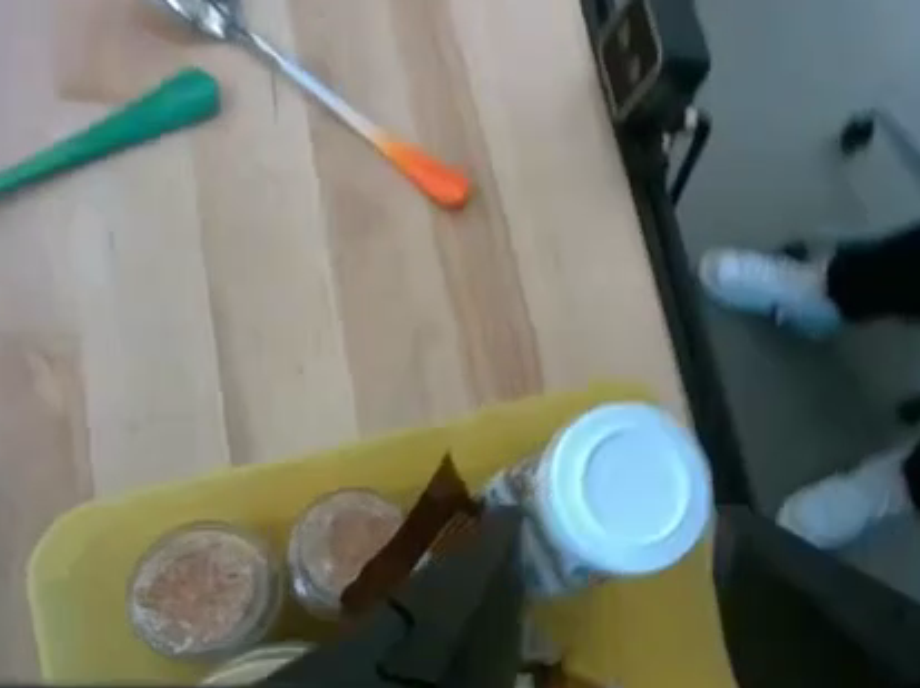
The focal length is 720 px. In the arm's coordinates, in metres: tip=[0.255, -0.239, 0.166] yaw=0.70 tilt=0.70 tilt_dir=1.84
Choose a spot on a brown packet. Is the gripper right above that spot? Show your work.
Brown packet: pixel (424, 517)
Going straight down, the gripper lands at: (433, 581)
Error right in the picture ≈ -0.013 m
Error up in the picture ≈ 0.017 m
Picture right, in the arm's axes = (cos(yaw), sin(yaw)) = (cos(0.70), sin(0.70)) = (0.765, 0.644)
Picture up, in the arm's axes = (-sin(yaw), cos(yaw)) = (-0.644, 0.765)
Move = error right × picture right + error up × picture up = -0.013 × (0.765, 0.644) + 0.017 × (-0.644, 0.765) = (-0.021, 0.005) m
Target = tip + move = (0.255, -0.239) + (-0.021, 0.005) = (0.234, -0.234) m
Distance to move = √((-0.021)² + 0.005²) = 0.022 m
Lined up (within 0.02 m)? 0.022 ≥ 0.02, so no
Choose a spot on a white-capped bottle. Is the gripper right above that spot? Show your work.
White-capped bottle: pixel (607, 499)
Going straight down, the gripper lands at: (433, 581)
Error right in the picture ≈ 0.026 m
Error up in the picture ≈ 0.016 m
Picture right, in the arm's axes = (cos(yaw), sin(yaw)) = (cos(0.70), sin(0.70)) = (0.765, 0.644)
Picture up, in the arm's axes = (-sin(yaw), cos(yaw)) = (-0.644, 0.765)
Move = error right × picture right + error up × picture up = 0.026 × (0.765, 0.644) + 0.016 × (-0.644, 0.765) = (0.010, 0.029) m
Target = tip + move = (0.255, -0.239) + (0.010, 0.029) = (0.265, -0.210) m
Distance to move = √(0.010² + 0.029²) = 0.031 m
Lined up (within 0.02 m)? 0.031 ≥ 0.02, so no
